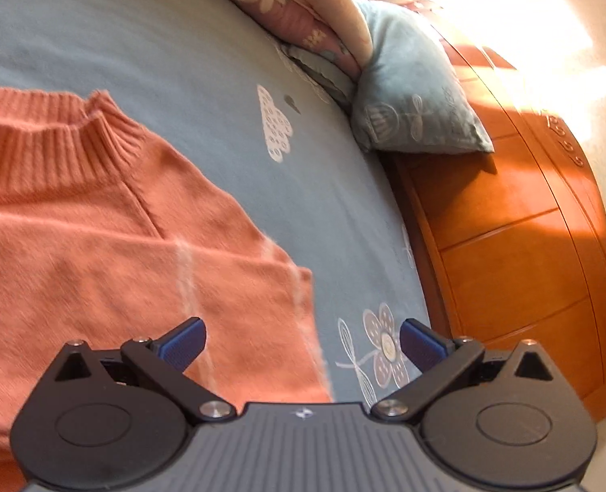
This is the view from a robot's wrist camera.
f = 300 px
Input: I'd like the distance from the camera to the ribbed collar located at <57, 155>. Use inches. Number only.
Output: 4.7
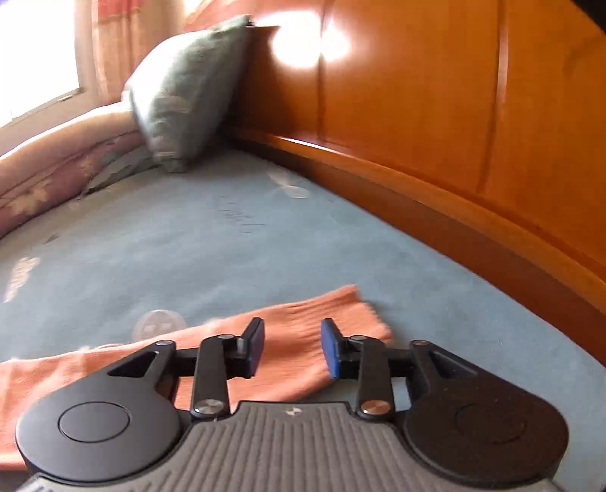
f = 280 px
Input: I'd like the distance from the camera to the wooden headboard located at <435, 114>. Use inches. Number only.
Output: 9.4
